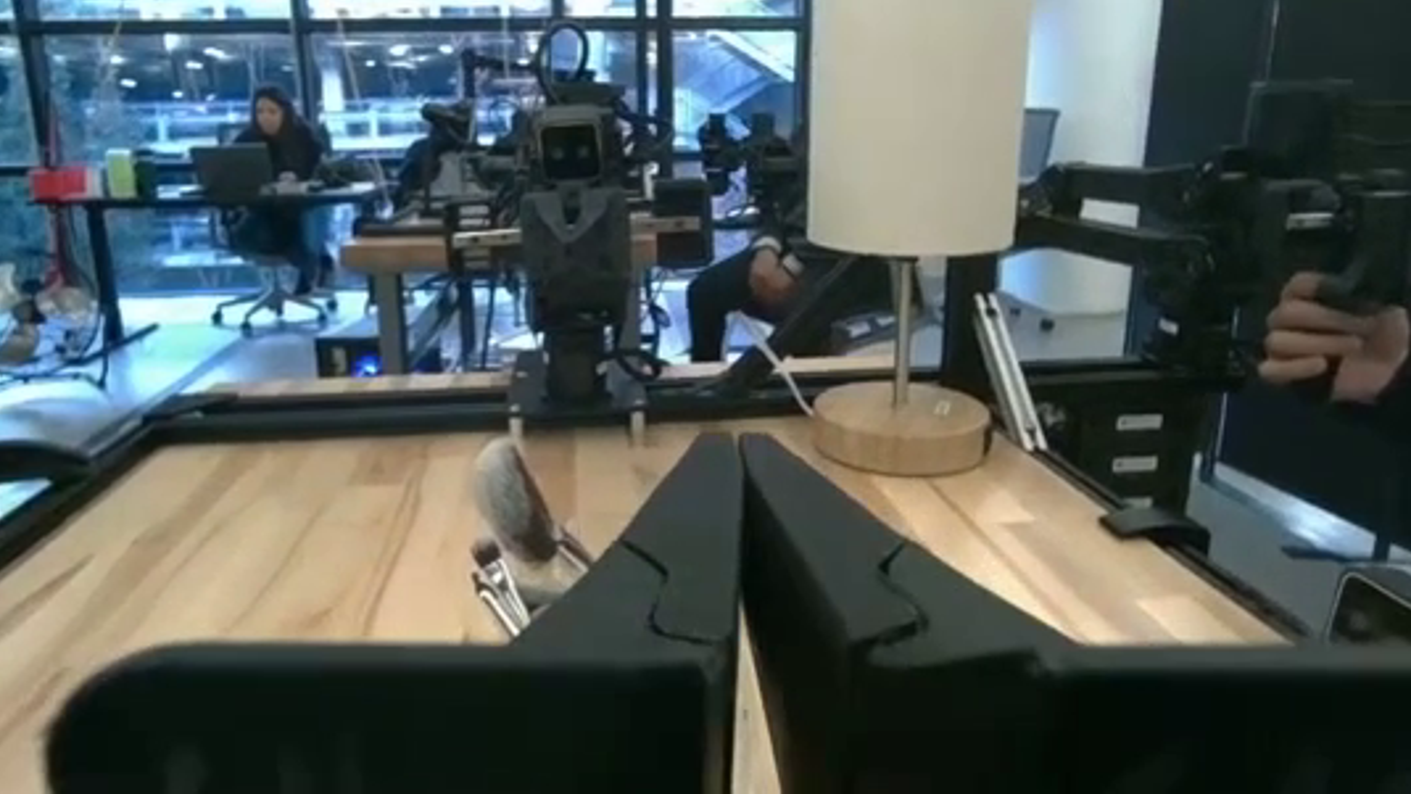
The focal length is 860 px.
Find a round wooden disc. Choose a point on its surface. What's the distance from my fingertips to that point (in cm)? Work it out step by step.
Where the fingertips would meet: pixel (741, 476), depth ≈ 11.0 cm
Round wooden disc: pixel (916, 439), depth ≈ 65.9 cm
Forward = object depth - fingertip depth = 65.9 - 11.0 = 54.9 cm
Right of the fingertips ≈ 18.6 cm
Down from the fingertips ≈ 6.7 cm
Distance = √(forward² + right² + down²) = √(54.9² + 18.6² + 6.7²) = 58.4 cm
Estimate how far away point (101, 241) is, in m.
4.062
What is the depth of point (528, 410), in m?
0.769
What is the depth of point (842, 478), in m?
0.659
